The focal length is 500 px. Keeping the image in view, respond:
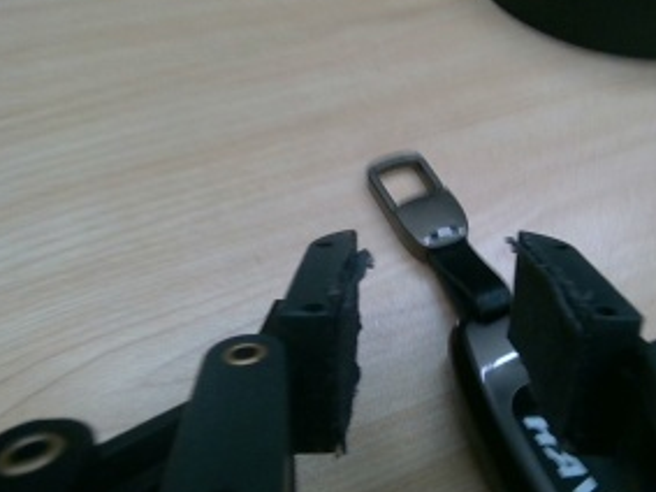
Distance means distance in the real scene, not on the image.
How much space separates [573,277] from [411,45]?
0.163 metres

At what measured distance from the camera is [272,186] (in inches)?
6.87

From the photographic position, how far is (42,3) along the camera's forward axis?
0.796 feet

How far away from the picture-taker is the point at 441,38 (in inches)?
8.52

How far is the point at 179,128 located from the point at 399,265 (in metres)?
0.099

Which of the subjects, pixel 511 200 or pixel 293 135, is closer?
pixel 511 200

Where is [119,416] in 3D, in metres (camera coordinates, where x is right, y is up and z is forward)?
(-0.052, -0.043, 0.134)

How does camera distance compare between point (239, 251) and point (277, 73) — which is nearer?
point (239, 251)

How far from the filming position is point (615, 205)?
6.34 inches

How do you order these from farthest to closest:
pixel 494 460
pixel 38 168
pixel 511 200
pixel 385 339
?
pixel 38 168 → pixel 511 200 → pixel 385 339 → pixel 494 460

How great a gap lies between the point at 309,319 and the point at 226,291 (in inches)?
3.25

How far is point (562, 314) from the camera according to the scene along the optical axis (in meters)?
0.074

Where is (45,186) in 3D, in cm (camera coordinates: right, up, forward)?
(-9.4, 2.0, 18.0)

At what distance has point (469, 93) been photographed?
196mm

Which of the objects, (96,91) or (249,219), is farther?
(96,91)

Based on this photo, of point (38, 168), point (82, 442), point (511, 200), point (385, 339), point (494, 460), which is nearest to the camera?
point (82, 442)

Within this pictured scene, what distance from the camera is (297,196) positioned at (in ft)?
0.563

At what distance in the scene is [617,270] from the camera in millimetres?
147

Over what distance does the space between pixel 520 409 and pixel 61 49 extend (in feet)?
0.743

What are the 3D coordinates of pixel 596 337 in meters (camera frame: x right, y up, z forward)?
(0.038, -0.013, 0.068)

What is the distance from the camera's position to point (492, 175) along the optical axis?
0.564 ft

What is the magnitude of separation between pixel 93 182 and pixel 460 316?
13.0cm

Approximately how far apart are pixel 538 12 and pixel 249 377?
212 millimetres
